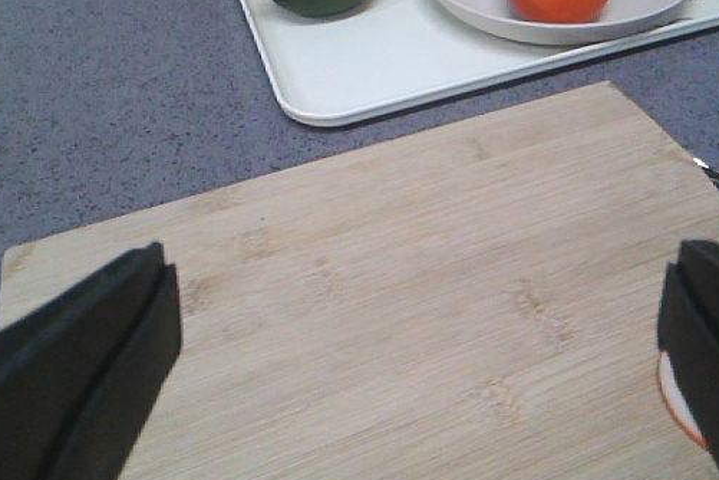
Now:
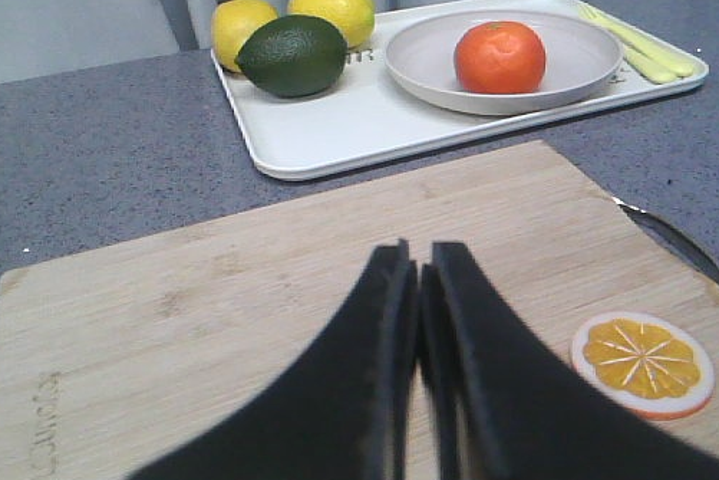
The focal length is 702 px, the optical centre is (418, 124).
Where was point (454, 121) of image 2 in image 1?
[505, 50]
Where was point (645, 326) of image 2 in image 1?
out of view
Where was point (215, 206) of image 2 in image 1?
[240, 157]
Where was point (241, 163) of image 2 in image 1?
[266, 101]
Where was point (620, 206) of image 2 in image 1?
[705, 171]
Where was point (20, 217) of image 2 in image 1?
[24, 168]
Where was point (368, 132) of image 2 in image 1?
[406, 64]
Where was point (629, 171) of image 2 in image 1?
[710, 120]
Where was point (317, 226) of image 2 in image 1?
[356, 194]
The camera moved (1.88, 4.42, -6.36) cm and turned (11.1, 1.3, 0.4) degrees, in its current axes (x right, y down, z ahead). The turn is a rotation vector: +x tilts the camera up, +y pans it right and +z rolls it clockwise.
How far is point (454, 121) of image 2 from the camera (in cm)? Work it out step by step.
Match in image 1: (505, 50)
Lens distortion: small
Without the rotation = (505, 50) rotated by (-11.1, -1.3, -0.4) degrees = (489, 186)
Shift in y = 186 - 121 = 65 px
Pixels from centre = 186 - 124 = 62 px
Depth = (focal length * move down - pixels from centre * move ahead) / shift = (702 * 4.42 - 62 * (-6.36)) / 65 = (3102.84 - (-394.32)) / 65 = 3497.16 / 65 = 53.8 cm
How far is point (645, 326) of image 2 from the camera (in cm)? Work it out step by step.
Match in image 1: out of view, so can't triangulate
Depth by eye ~ 32.0 cm
